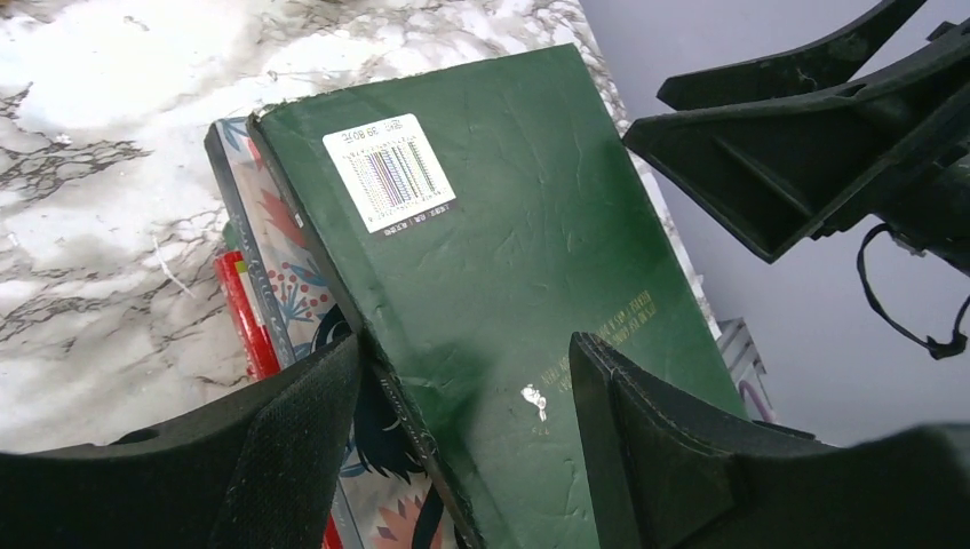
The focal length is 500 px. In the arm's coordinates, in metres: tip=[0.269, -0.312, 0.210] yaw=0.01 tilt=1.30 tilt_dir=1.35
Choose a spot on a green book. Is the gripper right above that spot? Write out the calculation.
Green book: at (453, 172)
Spot straight below the gripper: (450, 346)
Gap right in the picture ~ -0.003 m
Gap up in the picture ~ 0.059 m
Picture right, in the arm's axes = (cos(yaw), sin(yaw)) = (cos(0.01), sin(0.01)) = (1.000, 0.010)
Picture up, in the arm's axes = (-sin(yaw), cos(yaw)) = (-0.010, 1.000)
Move = gap right * picture right + gap up * picture up = -0.003 * (1.000, 0.010) + 0.059 * (-0.010, 1.000) = (-0.004, 0.059) m
Goal = tip + move = (0.269, -0.312) + (-0.004, 0.059) = (0.265, -0.253) m
Distance to move = sqrt((-0.004)**2 + 0.059**2) = 0.059 m
Lined up (within 0.02 m)? 0.059 >= 0.02, so no
